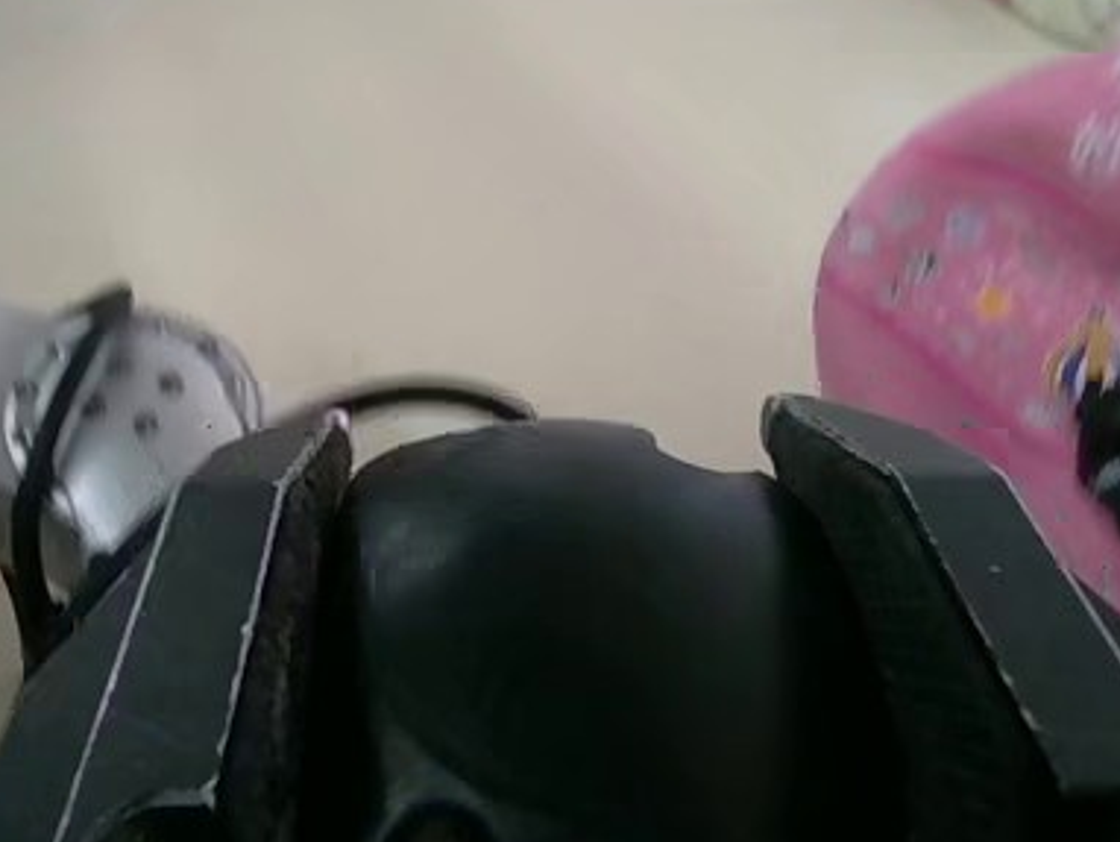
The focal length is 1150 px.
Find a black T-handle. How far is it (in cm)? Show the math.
Position in the image: (576, 775)
Edge pixels: (326, 746), (889, 746)
Size in the image = 889 - 326 = 563 px
Physical size: about 3.5 cm
Depth = focal length * physical size / size in the image = 1150 * 3.5 / 563 = 7.1 cm
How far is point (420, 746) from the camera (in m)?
0.07
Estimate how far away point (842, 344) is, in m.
0.30
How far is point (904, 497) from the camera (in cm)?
7.2
